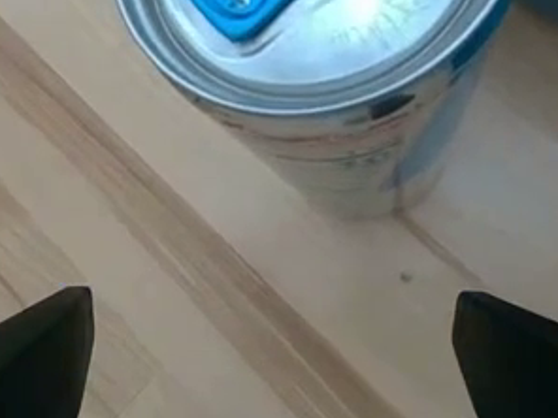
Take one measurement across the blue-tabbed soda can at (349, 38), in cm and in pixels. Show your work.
Physical size ~ 4.2 cm
Edge pixels: (136, 38), (489, 38)
Apparent size = 489 - 136 = 353 px
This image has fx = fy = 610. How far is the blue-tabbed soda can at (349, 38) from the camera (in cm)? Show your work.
Distance = focal length * physical size / apparent size = 610 * 4.2 / 353 = 7.3 cm
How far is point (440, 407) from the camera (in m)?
0.187
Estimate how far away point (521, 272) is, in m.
0.185
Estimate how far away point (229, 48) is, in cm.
7.7
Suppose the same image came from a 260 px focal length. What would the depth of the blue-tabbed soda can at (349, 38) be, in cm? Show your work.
Distance = focal length * physical size / apparent size = 260 * 4.2 / 353 = 3.1 cm
